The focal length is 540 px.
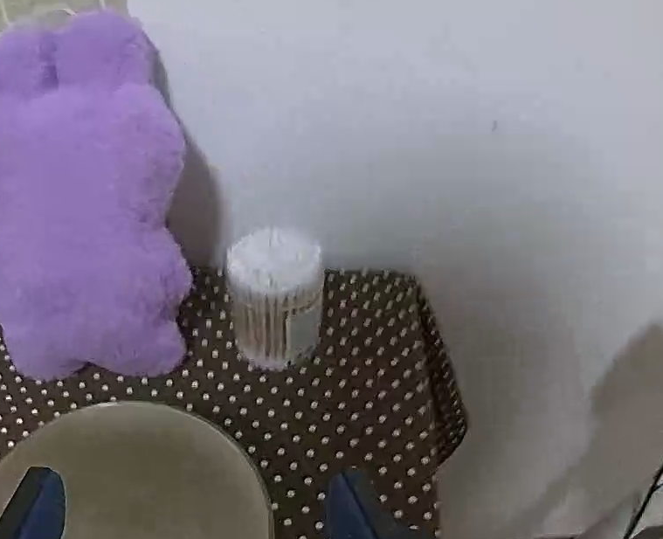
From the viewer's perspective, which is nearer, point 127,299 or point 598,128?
point 127,299

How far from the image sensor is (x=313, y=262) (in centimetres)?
29.9

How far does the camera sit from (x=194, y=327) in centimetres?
35.0

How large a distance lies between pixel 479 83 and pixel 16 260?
301 mm

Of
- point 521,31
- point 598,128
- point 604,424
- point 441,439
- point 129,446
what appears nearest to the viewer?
point 129,446

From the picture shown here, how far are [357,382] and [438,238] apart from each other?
0.456ft

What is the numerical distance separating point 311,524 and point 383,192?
0.739 feet

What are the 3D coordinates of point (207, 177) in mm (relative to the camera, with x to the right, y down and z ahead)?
(-83, -64, 362)

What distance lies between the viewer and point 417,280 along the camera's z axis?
0.421m

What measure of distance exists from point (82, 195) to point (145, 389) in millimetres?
126

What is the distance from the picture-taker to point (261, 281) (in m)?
0.288

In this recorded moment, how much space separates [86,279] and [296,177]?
0.531 ft

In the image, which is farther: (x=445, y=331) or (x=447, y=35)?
(x=445, y=331)

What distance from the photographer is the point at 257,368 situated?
0.328m

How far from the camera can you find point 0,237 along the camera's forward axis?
0.262 meters

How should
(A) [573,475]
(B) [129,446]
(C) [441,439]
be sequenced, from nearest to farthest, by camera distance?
(B) [129,446]
(C) [441,439]
(A) [573,475]

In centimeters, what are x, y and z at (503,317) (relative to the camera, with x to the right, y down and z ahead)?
(15.4, 3.8, 46.2)

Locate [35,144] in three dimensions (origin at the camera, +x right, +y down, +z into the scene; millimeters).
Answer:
(-152, -71, 249)

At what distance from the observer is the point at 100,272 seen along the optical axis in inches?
10.47

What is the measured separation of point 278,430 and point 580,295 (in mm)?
305

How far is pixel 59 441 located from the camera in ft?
0.676

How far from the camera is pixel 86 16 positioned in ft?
0.880

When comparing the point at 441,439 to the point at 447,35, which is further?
the point at 441,439
